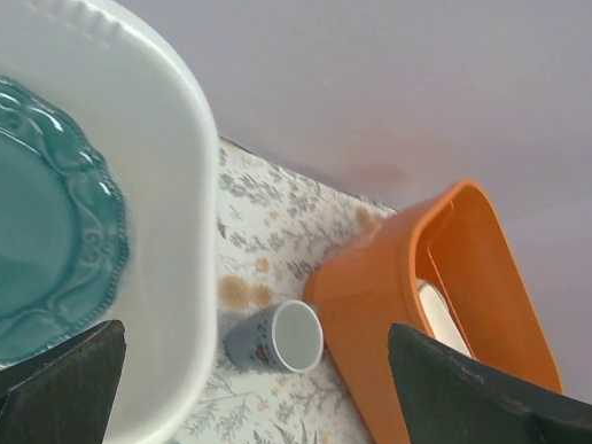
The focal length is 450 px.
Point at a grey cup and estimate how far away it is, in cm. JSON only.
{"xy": [280, 340], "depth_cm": 42.8}
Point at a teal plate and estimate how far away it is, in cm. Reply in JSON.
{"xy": [14, 246], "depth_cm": 30.8}
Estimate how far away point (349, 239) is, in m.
0.658
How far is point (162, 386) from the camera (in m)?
0.278
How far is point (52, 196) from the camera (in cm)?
33.2
